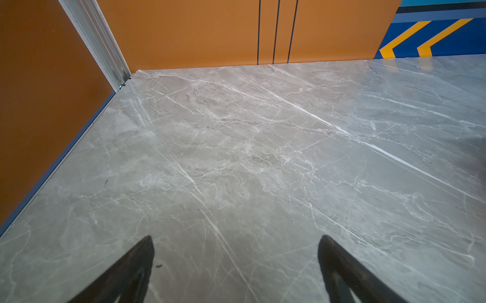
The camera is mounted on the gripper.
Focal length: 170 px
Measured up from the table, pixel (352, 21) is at 0.06 m.
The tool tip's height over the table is 0.07 m.
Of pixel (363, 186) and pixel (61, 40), pixel (61, 40) is higher.
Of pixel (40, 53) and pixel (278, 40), pixel (40, 53) is higher.
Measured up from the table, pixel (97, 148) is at 0.00 m.
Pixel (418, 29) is 0.04 m above the table.
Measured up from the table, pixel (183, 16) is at 0.09 m.
